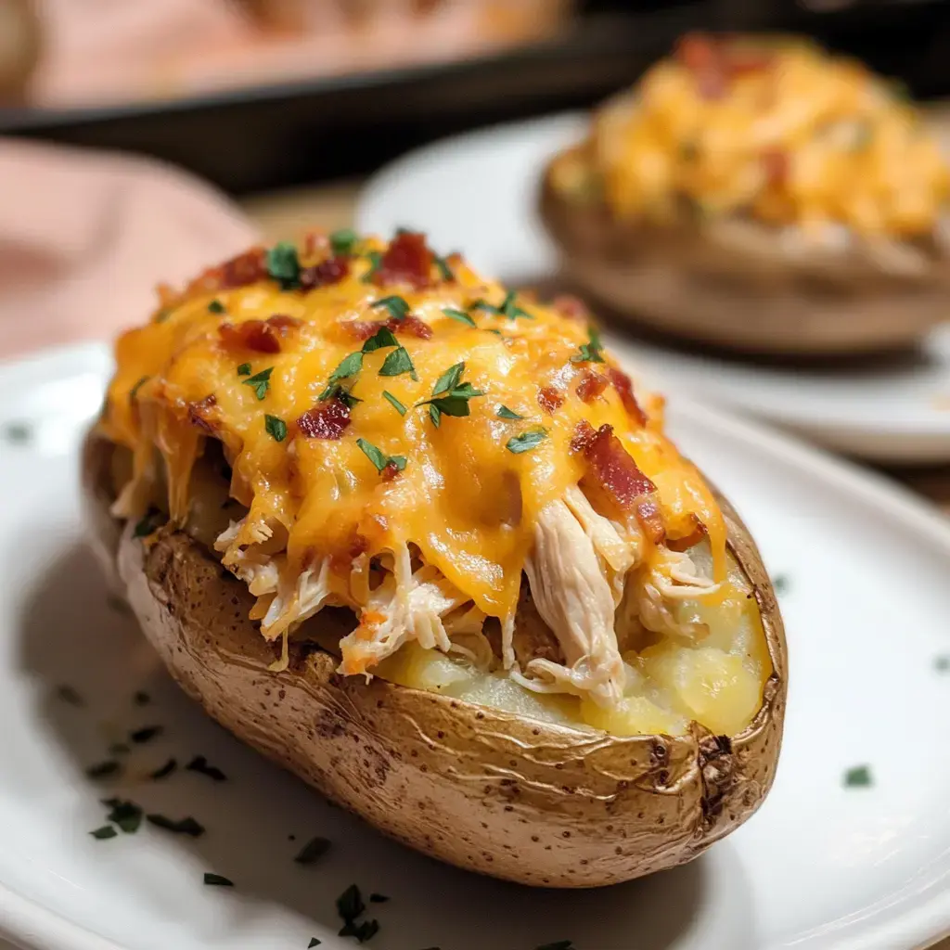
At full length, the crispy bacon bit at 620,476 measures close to 2.0 centimeters.
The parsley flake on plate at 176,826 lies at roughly 26.1 centimeters from the camera.
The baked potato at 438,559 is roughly 7.4 centimeters across.
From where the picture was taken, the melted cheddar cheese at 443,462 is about 25.2 centimeters away.
